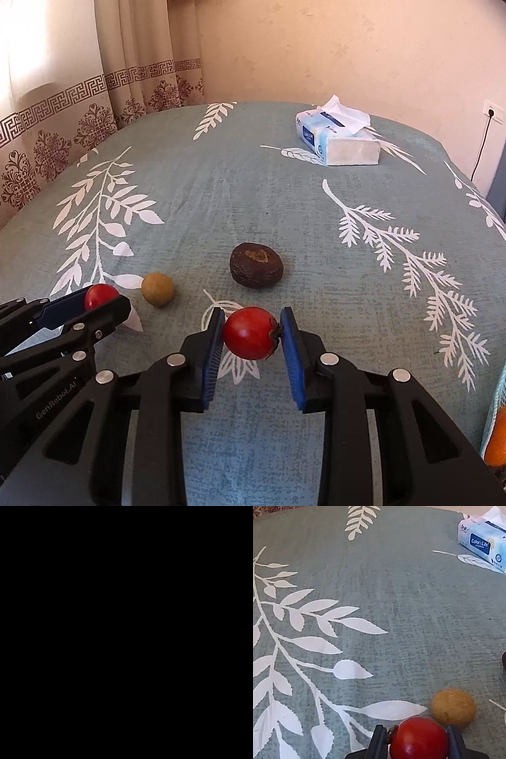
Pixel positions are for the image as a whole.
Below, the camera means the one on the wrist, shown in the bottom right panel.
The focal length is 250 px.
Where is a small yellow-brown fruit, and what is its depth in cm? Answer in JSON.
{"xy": [453, 707], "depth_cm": 14.5}
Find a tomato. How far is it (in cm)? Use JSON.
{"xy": [418, 745], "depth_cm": 10.6}
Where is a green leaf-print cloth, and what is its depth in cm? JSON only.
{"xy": [338, 596], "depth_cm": 23.6}
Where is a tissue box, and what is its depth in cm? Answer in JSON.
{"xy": [500, 545], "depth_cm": 31.4}
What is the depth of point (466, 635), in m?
0.223
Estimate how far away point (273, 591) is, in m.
0.227
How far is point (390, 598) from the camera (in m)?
0.245
